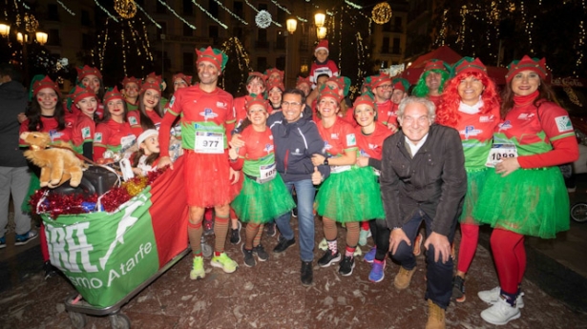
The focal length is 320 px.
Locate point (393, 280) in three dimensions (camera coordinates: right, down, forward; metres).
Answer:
(1.19, 1.38, 3.83)

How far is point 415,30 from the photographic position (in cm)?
4631

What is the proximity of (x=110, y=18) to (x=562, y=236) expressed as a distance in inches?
1122

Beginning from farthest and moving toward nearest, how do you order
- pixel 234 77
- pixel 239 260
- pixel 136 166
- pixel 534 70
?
pixel 234 77 → pixel 239 260 → pixel 136 166 → pixel 534 70

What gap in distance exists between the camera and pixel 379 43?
175ft

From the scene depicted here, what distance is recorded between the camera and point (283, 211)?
3.84 meters

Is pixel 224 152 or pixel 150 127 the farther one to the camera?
pixel 150 127

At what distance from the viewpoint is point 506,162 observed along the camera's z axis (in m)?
2.99

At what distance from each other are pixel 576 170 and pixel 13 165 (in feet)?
36.7

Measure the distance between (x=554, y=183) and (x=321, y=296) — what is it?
8.25ft

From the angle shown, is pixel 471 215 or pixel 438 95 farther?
pixel 438 95

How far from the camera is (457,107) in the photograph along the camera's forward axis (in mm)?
3354

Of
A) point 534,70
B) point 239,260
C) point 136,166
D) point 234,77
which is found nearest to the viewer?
point 534,70

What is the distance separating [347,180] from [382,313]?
1410mm

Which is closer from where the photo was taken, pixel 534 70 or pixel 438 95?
pixel 534 70

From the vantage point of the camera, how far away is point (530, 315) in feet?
10.6

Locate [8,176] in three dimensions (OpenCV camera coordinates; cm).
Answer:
(-406, 18, 460)

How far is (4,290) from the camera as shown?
3.59 m

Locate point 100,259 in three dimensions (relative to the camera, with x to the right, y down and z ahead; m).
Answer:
(-1.62, 0.80, 2.71)

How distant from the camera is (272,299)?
347 centimetres

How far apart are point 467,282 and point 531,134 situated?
1866 millimetres

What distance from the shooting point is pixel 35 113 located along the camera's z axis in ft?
13.4

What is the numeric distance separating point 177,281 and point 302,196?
1769 mm
